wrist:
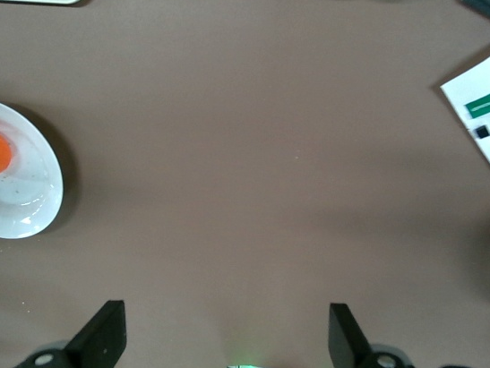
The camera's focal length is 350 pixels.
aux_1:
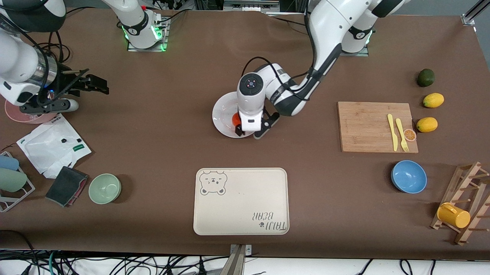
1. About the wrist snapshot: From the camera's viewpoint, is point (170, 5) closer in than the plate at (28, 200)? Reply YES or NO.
YES
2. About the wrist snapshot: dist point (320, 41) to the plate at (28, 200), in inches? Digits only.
20.3
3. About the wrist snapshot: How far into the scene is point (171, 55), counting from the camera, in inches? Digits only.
18.7
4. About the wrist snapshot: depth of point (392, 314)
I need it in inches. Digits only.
22.5
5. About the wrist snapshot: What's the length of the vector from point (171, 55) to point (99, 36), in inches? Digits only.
4.1
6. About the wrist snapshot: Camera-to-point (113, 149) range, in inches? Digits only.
20.9
